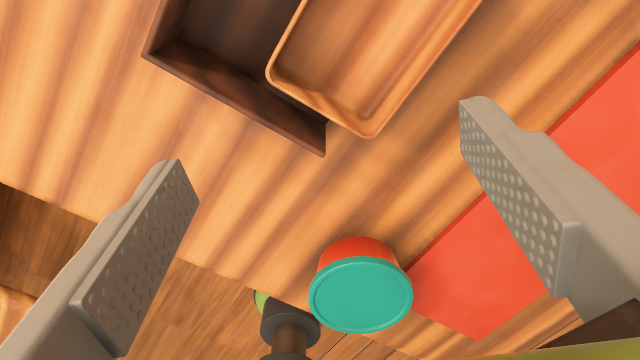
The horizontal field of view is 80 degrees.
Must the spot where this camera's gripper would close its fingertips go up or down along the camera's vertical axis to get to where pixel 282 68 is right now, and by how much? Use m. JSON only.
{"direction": "up", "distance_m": 0.077}

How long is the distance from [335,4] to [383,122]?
9.1 centimetres

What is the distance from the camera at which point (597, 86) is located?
0.306m

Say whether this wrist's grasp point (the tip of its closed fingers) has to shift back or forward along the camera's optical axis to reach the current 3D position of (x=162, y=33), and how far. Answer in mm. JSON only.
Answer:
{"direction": "forward", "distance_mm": 103}

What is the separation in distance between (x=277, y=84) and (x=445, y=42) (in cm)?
11.6

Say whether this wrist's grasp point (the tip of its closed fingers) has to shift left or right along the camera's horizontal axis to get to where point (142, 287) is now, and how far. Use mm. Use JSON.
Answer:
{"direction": "left", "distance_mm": 51}

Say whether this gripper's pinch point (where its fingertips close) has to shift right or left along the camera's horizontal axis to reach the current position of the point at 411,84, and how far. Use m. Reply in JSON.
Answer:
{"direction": "right", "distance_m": 0.065}

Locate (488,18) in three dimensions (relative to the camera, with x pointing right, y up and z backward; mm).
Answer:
(126, 121, -287)

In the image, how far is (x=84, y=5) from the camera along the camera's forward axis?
0.936 feet

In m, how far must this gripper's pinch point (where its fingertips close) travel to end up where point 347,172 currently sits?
0.215

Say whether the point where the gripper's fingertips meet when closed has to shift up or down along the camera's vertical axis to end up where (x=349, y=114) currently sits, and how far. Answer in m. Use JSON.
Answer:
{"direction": "up", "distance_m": 0.043}

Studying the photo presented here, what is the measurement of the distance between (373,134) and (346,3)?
9.5 cm

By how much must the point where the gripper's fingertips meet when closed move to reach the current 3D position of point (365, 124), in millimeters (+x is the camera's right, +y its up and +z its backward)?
(37, 35, -159)

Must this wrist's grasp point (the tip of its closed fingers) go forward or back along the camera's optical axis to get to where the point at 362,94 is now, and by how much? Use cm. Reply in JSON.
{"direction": "forward", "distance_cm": 16.2}

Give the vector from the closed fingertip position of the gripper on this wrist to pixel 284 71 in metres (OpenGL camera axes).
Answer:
(-0.027, 0.074, -0.148)

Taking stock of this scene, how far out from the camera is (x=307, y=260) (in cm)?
42.0

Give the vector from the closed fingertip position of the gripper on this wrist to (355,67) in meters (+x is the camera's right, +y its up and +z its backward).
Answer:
(0.028, 0.078, -0.150)

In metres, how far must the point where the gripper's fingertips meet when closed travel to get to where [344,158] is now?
0.207

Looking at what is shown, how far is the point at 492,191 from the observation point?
0.115 meters

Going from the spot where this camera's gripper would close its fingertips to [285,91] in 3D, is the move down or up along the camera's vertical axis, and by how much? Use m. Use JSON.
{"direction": "up", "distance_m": 0.053}
